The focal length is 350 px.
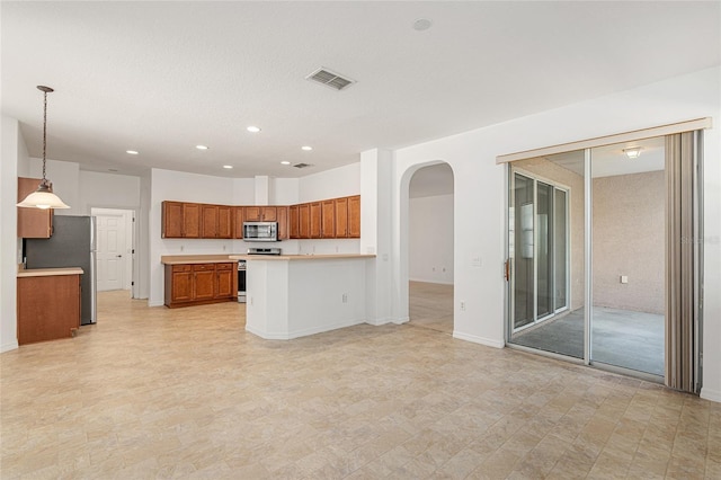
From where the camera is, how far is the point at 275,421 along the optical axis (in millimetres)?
2566

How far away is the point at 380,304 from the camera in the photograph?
557cm

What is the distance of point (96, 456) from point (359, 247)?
479 cm

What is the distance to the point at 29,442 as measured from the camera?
7.49 feet

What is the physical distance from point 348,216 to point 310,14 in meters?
4.37

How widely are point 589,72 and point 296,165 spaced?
4969mm

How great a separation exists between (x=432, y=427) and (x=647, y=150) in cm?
331

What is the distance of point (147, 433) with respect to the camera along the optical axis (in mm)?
2402

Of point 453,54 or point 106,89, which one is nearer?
point 453,54

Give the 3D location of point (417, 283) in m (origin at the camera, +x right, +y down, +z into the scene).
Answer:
(1.84, 1.40, 11.31)

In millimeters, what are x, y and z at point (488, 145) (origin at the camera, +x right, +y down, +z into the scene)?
(1630, -1199, 4465)

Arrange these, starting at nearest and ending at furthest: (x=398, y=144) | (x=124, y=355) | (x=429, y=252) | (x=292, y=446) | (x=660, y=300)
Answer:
(x=292, y=446) < (x=660, y=300) < (x=124, y=355) < (x=398, y=144) < (x=429, y=252)

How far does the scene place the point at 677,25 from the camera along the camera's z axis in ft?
7.75

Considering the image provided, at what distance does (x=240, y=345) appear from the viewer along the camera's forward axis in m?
4.43

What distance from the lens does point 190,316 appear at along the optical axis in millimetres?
6145

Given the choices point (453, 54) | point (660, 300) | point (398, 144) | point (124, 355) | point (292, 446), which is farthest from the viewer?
point (398, 144)

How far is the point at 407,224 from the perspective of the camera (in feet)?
19.0

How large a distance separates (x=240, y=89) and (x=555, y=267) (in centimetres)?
399

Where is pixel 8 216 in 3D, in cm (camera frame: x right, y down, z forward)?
(-418, -27, 416)

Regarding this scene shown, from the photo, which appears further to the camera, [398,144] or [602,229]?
[398,144]

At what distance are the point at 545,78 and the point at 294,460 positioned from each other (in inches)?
142

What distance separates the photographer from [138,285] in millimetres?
8055
